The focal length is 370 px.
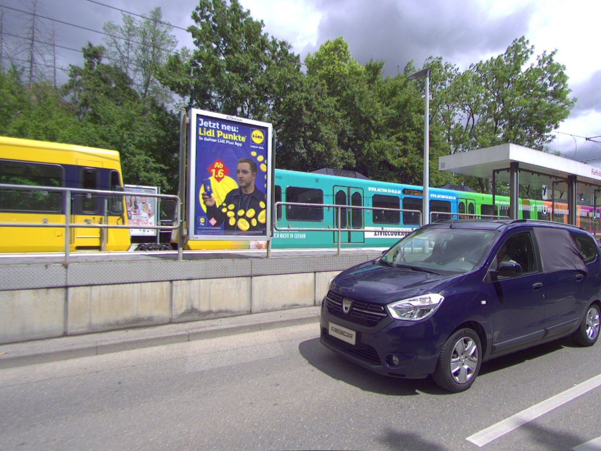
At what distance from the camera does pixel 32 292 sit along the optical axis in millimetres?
4510

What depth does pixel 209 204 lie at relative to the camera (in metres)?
5.69

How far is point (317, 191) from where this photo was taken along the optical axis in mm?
15893

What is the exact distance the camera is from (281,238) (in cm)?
1241

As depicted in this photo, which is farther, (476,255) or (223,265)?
(223,265)

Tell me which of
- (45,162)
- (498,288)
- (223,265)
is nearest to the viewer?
(498,288)

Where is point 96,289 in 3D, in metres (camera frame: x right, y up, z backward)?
(-2.54, -0.77, -4.79)

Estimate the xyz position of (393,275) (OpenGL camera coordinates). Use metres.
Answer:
(1.12, -0.58, -4.38)

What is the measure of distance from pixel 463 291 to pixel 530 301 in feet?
2.93

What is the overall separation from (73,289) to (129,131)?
13.0 metres

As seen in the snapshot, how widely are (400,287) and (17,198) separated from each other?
14.9ft

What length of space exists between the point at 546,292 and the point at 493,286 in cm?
110

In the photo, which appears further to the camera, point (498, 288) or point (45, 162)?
point (45, 162)

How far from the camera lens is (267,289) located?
6021mm

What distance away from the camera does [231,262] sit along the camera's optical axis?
18.8ft

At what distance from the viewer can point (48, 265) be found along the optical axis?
4578 millimetres

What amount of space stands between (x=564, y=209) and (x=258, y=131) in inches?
434

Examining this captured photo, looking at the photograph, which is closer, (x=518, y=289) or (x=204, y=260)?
(x=518, y=289)

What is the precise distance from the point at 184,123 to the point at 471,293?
4.51 m

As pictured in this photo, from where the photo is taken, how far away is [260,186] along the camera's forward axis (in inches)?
240

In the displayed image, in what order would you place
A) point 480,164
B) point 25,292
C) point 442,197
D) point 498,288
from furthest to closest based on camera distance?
point 442,197
point 480,164
point 25,292
point 498,288

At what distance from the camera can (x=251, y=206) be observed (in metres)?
6.03

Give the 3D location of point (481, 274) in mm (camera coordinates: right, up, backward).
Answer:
(1900, -495, -3766)
